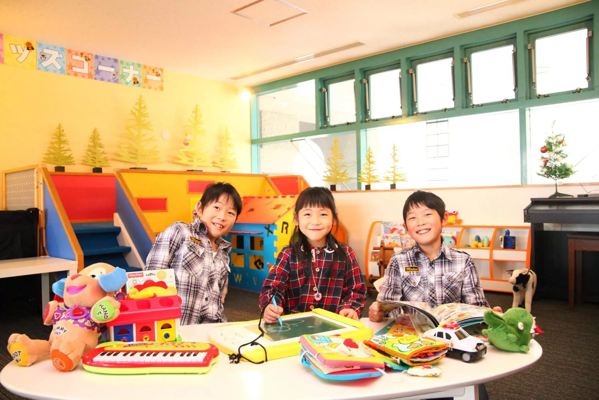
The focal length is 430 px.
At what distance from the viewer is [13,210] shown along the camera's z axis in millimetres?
3703

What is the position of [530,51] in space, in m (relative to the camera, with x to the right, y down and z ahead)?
(2.44, -1.56, 4.55)

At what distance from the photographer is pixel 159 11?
4211 millimetres

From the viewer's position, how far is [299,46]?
524 cm

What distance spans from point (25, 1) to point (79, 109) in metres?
1.55

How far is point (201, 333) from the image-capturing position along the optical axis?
1.21 meters

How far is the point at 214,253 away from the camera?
1803 millimetres

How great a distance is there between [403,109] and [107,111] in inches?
148

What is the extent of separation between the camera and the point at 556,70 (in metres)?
4.45

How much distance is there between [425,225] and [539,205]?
275 centimetres

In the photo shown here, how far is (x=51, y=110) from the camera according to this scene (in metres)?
5.09

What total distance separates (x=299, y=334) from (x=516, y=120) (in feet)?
14.8

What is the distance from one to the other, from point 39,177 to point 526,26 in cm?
490

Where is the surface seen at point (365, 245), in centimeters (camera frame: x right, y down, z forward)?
(83, 58, 542)

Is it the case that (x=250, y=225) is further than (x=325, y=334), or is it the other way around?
(x=250, y=225)

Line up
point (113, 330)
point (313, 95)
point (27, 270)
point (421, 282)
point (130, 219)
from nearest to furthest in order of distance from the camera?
point (113, 330), point (421, 282), point (27, 270), point (130, 219), point (313, 95)

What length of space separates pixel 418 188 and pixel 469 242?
100 centimetres

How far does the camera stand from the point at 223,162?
257 inches

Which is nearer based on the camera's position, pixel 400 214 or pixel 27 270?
pixel 27 270

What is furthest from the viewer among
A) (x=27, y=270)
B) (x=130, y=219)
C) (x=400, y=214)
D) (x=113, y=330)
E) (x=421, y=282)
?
(x=400, y=214)

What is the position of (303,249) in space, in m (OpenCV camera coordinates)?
(0.01, 0.19, 1.65)

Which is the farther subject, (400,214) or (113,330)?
(400,214)

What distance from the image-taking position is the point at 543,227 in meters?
4.09
